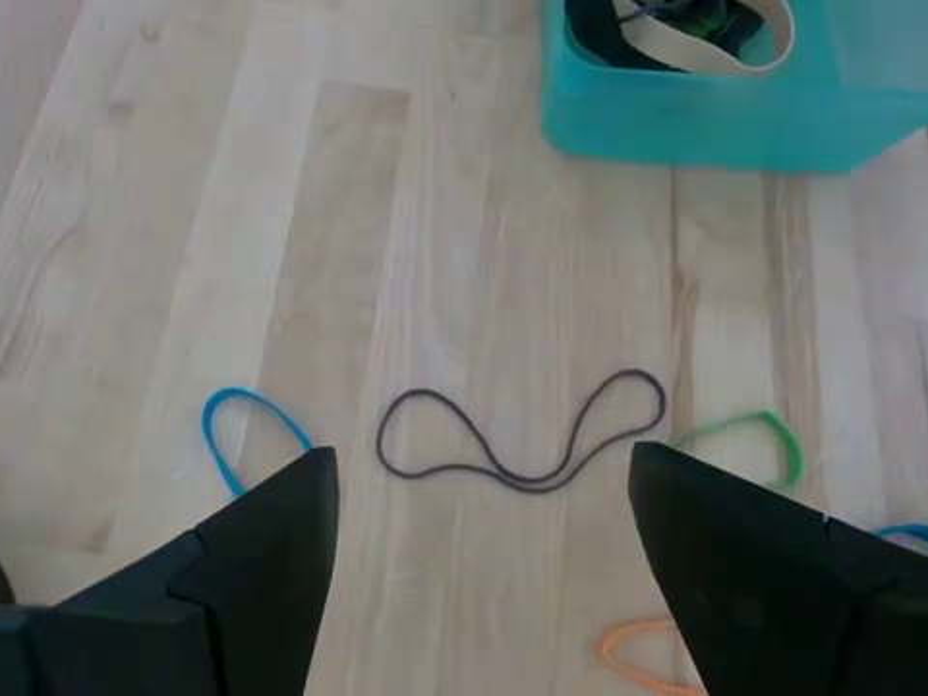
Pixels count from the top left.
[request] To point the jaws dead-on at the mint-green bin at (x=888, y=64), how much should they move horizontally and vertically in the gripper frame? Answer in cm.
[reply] Right 22 centimeters, up 9 centimeters.
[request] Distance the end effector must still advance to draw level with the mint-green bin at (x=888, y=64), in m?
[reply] Approximately 0.25 meters.
